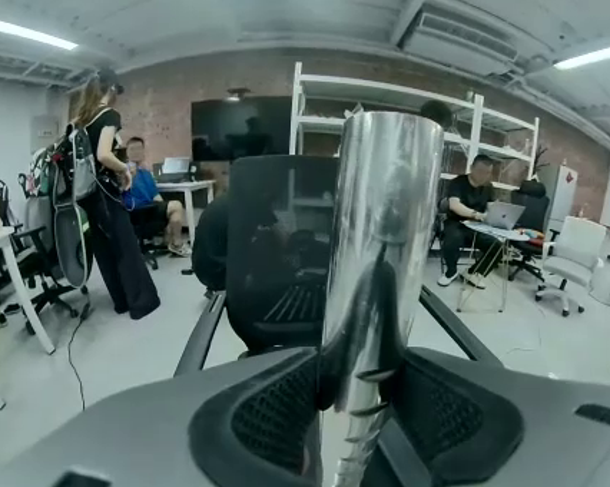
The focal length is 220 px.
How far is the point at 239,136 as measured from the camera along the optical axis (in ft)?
8.245

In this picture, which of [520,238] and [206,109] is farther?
[206,109]

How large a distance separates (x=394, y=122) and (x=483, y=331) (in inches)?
71.81

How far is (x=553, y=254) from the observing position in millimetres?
1450

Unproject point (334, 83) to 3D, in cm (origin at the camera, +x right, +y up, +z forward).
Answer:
(24.3, 174.4, 205.9)

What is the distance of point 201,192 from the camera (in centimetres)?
308.5

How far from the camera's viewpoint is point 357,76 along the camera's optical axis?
2.517 meters

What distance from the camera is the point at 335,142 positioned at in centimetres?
278.2

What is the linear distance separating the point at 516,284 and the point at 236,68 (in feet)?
15.234

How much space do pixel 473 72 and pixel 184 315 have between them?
15.124ft

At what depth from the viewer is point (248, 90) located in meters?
2.392

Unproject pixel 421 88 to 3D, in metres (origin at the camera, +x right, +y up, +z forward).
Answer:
(1.560, 2.282, 2.429)

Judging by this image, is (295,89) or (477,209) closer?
(477,209)

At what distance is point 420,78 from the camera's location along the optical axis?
238.8 centimetres

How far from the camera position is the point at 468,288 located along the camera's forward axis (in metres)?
1.746

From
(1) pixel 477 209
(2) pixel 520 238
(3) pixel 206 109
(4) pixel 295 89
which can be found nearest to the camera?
(2) pixel 520 238

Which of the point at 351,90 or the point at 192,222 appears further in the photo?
the point at 192,222

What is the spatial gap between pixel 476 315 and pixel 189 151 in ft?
13.091

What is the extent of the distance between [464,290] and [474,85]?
125.58 inches

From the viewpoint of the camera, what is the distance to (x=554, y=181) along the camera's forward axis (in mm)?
2005

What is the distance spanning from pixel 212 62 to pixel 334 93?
1.917m

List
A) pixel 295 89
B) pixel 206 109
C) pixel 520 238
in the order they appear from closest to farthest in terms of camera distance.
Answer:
pixel 520 238
pixel 295 89
pixel 206 109

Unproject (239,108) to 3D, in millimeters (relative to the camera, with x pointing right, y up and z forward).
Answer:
(-833, 1590, 2398)
